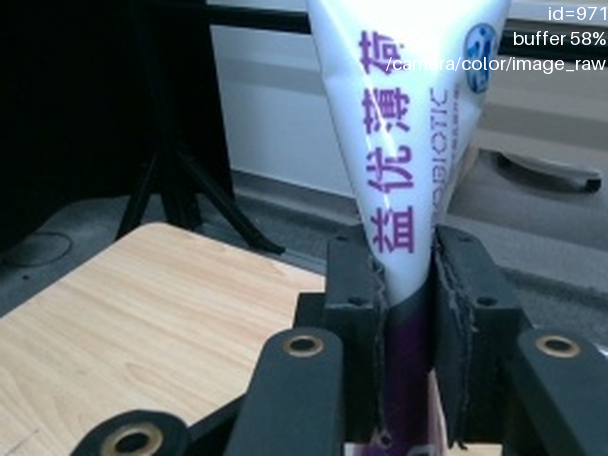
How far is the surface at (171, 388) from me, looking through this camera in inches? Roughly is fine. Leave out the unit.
17
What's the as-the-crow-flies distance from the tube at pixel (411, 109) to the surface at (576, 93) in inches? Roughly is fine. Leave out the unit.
51
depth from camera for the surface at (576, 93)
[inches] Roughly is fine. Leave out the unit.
46
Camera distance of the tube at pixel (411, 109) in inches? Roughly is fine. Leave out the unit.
3
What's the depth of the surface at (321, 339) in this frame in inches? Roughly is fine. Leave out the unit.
3
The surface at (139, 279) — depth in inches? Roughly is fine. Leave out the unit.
22
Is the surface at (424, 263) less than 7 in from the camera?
Yes.
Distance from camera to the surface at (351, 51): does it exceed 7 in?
No.
